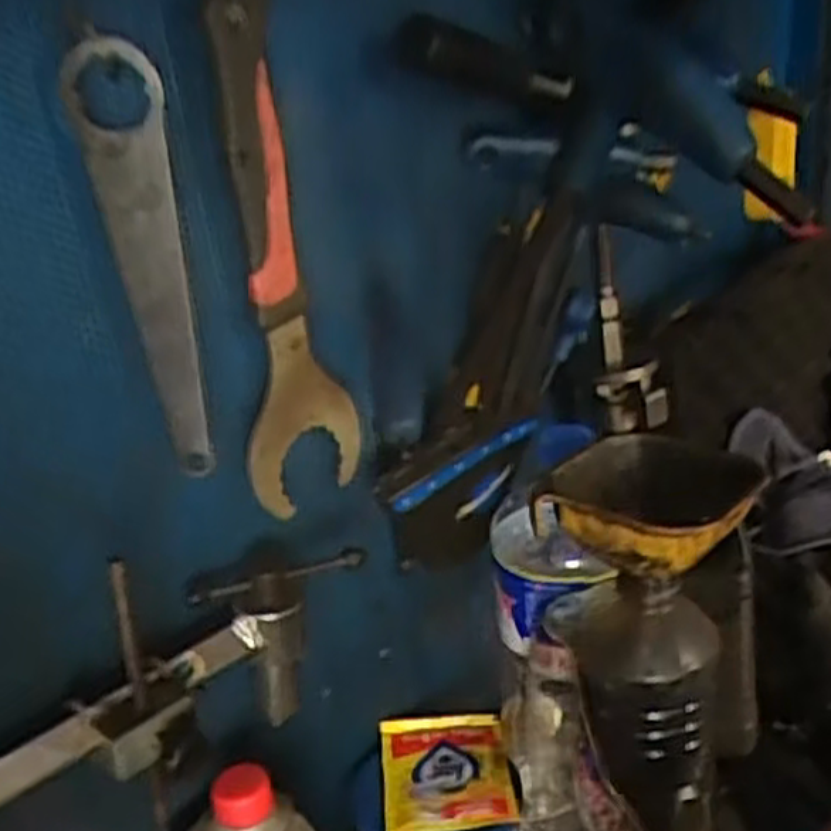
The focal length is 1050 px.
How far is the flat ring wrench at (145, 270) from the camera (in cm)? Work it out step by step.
Opposite edges: (78, 40), (214, 465)
Actual span across the view ≈ 19.4 cm
Span in pixels = √((214 - 78)² + (465 - 40)²) = 446 px
Depth = focal length × actual span / span in pixels = 1050 × 19.4 / 446 = 45.7 cm
